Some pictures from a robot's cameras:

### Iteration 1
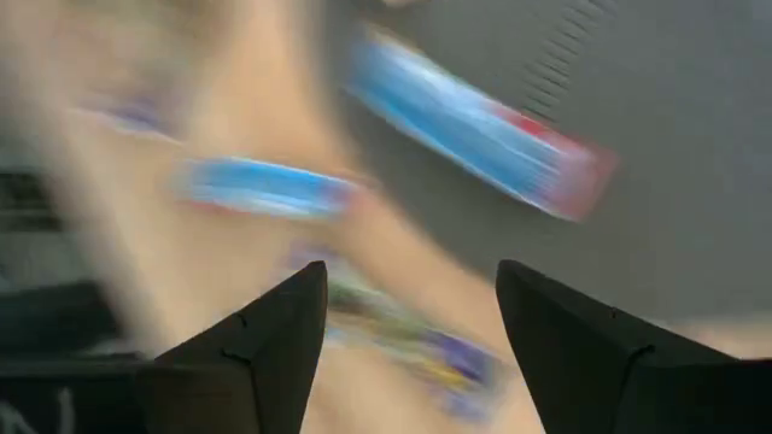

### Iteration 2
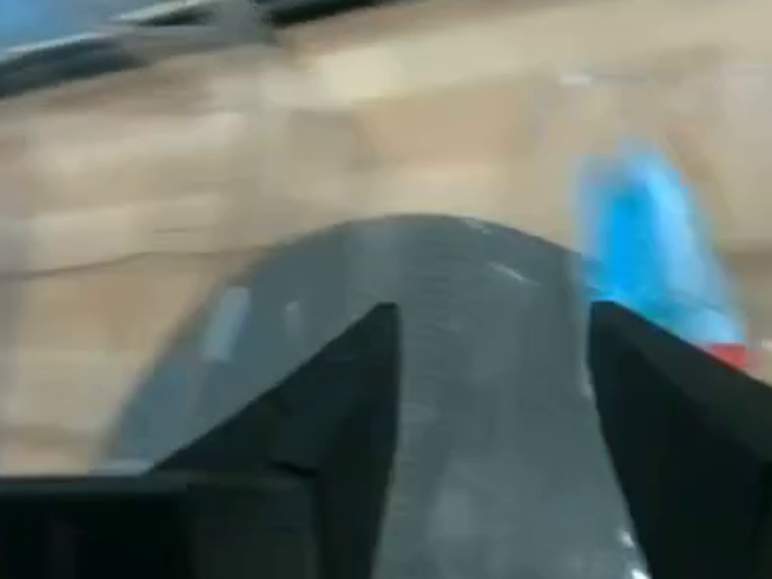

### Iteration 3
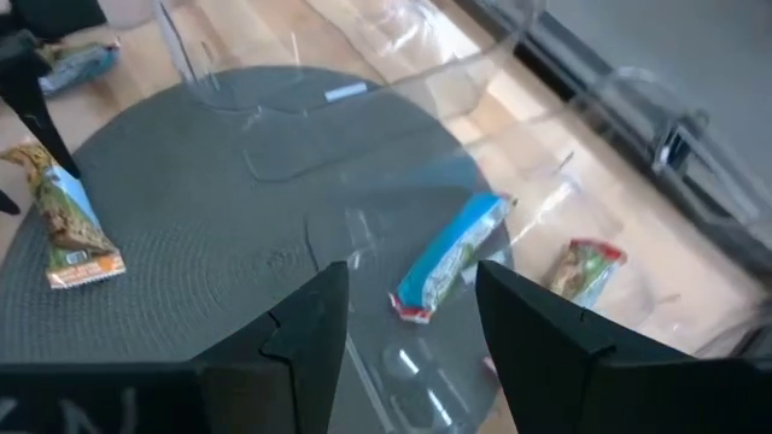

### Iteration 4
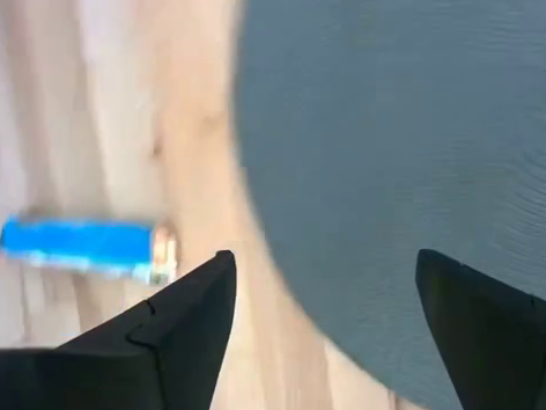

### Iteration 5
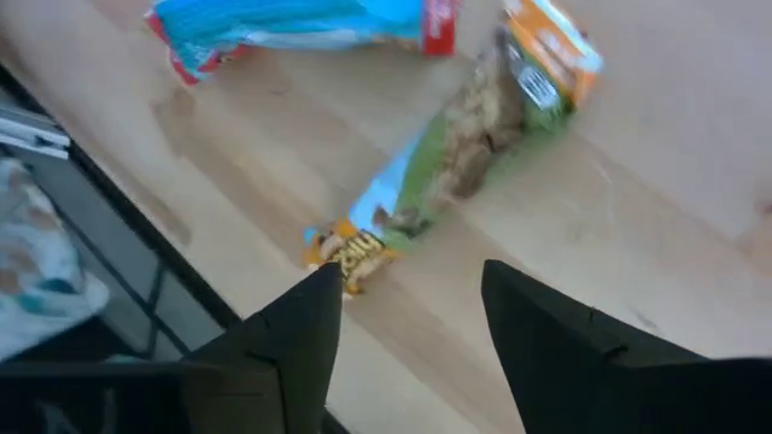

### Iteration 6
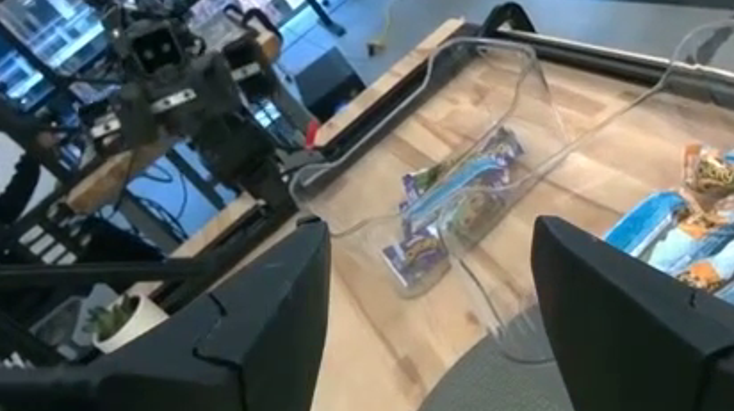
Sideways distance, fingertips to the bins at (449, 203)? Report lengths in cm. Right by 4.7 centimeters
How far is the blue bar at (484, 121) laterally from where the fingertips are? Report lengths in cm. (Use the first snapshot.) Right by 3.9 centimeters
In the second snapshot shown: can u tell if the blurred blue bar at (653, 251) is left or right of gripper Right
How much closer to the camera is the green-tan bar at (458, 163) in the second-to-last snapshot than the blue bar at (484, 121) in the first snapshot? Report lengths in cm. 7.2 centimeters
